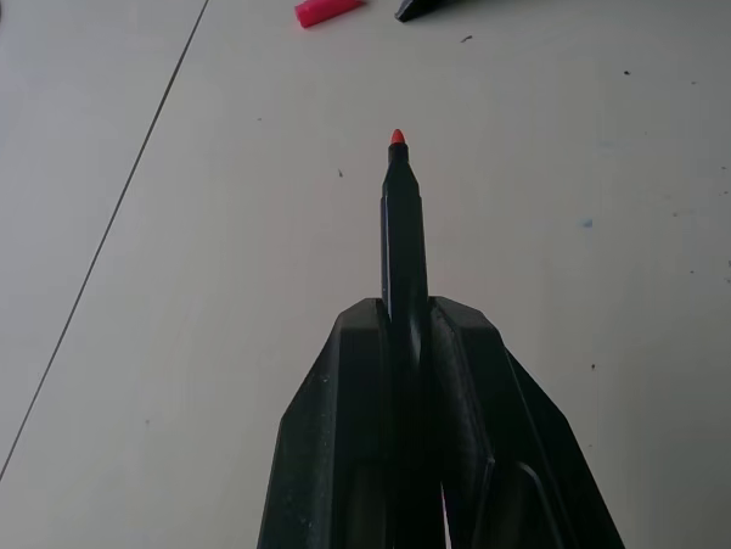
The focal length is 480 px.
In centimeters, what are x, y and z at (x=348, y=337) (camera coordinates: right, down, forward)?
(-0.3, 1.0, 7.3)

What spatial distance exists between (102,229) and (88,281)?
2.6 cm

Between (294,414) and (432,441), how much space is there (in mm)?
24

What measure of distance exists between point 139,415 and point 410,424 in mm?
134

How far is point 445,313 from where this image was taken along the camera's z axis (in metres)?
0.08

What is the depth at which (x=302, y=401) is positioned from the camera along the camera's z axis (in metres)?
0.07

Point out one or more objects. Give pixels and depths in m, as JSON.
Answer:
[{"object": "marker", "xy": [400, 227], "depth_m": 0.097}]

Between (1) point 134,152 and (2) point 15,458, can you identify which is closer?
(2) point 15,458

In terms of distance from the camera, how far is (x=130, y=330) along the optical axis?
188mm

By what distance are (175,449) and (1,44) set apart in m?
0.30

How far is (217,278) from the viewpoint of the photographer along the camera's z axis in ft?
0.62

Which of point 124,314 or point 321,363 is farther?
point 124,314

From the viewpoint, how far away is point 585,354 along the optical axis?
0.15 metres

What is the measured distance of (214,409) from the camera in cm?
16.6

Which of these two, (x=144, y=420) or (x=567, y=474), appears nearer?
(x=567, y=474)

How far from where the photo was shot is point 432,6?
24.7cm

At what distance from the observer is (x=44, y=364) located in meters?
0.19

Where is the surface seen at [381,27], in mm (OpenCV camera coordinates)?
(8, -127, 246)
